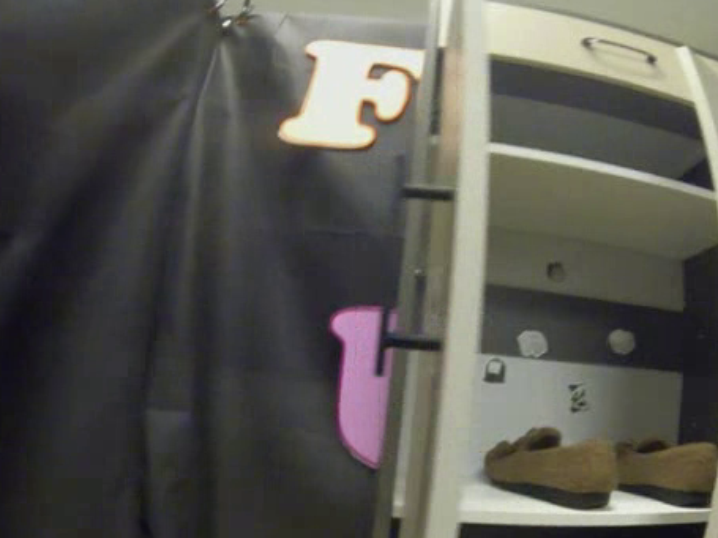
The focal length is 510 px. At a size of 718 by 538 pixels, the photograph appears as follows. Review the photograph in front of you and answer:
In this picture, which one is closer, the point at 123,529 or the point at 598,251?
the point at 123,529

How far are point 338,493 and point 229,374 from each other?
28.6 cm

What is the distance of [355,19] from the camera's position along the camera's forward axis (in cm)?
99.1

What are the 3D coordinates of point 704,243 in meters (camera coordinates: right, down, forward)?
(0.542, -0.077, 0.671)

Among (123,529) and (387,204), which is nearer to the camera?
(123,529)

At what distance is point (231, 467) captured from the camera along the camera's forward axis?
751mm

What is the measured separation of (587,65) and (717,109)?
7.30 inches

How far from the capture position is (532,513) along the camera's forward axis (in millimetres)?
412

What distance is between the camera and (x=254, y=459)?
75.7 centimetres

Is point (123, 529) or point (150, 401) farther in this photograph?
point (150, 401)

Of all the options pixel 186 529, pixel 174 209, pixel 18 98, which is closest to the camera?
pixel 18 98

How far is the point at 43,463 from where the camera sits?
0.495m

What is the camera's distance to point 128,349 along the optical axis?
0.682 meters

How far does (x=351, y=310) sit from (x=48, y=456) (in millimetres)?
522

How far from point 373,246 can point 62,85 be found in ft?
1.846

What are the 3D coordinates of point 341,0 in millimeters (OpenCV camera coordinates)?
(-46, -736, 1045)

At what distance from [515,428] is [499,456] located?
0.438 ft

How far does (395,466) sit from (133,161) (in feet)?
2.115

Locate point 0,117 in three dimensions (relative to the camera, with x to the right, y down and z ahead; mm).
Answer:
(-394, -221, 440)

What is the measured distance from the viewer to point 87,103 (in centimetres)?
59.2

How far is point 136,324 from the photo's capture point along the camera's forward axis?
0.703m

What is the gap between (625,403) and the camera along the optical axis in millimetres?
686

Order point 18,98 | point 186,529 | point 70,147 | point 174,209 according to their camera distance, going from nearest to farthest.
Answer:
point 18,98 < point 70,147 < point 186,529 < point 174,209
